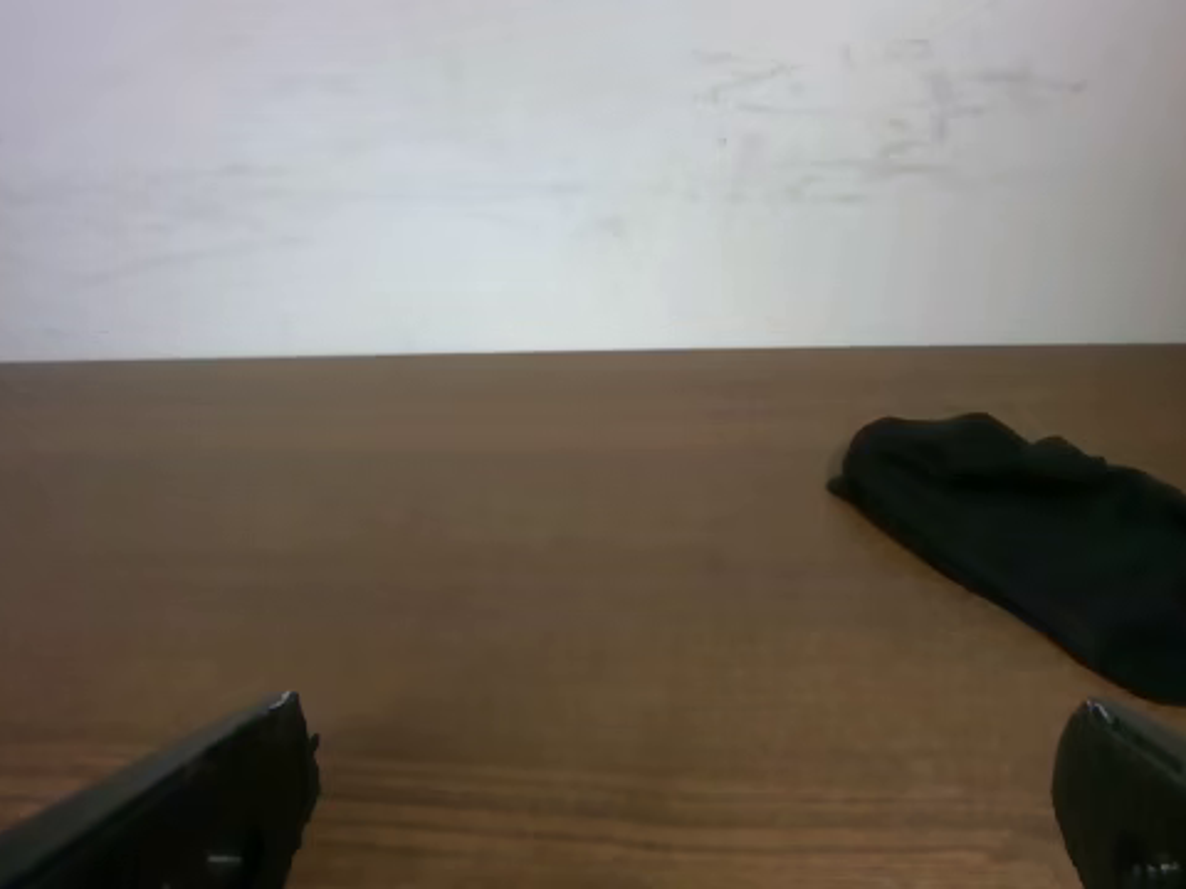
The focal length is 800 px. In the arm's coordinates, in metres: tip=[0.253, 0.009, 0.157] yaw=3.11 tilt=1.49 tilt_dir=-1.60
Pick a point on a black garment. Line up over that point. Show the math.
Black garment: pixel (1172, 596)
Going straight down, the gripper lands: below the picture
Error right in the picture ≈ 0.200 m
Error up in the picture ≈ 0.197 m
Picture right, in the arm's axes = (cos(yaw), sin(yaw)) = (cos(3.11), sin(3.11)) = (-1.000, 0.032)
Picture up, in the arm's axes = (-sin(yaw), cos(yaw)) = (-0.032, -1.000)
Move = error right × picture right + error up × picture up = 0.200 × (-1.000, 0.032) + 0.197 × (-0.032, -1.000) = (-0.206, -0.191) m
Target = tip + move = (0.253, 0.009) + (-0.206, -0.191) = (0.047, -0.182) m
Distance to move = √((-0.206)² + (-0.191)²) = 0.281 m
Already lined up (within 0.02 m)? 0.281 ≥ 0.02, so no
